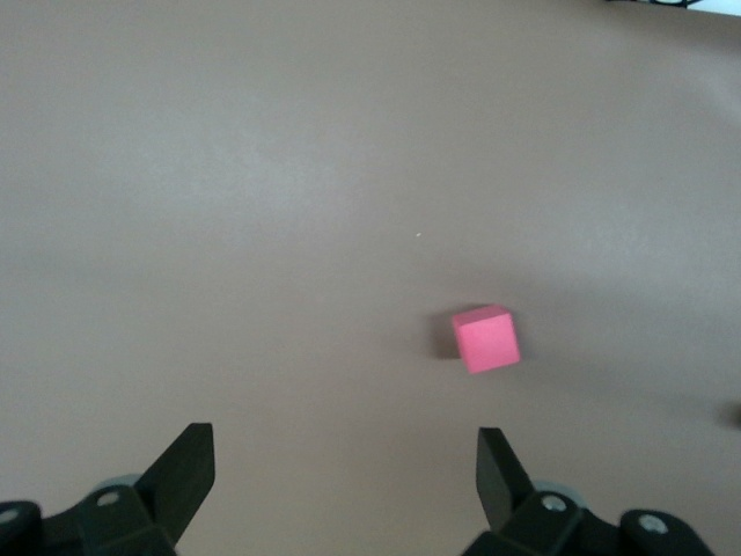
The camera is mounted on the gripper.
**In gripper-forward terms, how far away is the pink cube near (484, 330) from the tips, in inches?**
Along where the gripper points, the separation between its tips and the pink cube near (484, 330) is 13.9 in.

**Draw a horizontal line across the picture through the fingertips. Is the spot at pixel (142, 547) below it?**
Yes.

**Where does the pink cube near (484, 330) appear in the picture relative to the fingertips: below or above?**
In the picture, the pink cube near (484, 330) is above the fingertips.

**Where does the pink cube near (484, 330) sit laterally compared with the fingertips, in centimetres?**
Taken left-right from the claw, the pink cube near (484, 330) is located 13.7 cm to the right.

